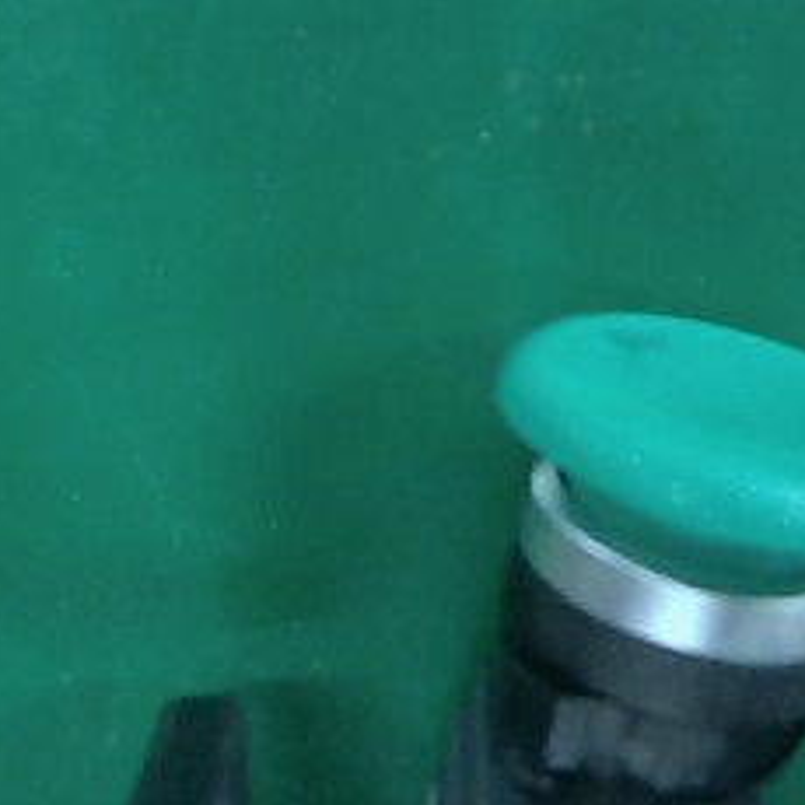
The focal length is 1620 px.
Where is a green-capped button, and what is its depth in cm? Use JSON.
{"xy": [726, 456], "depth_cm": 13.5}
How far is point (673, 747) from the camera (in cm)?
13.7
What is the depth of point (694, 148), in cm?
14.3
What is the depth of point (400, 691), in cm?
15.6
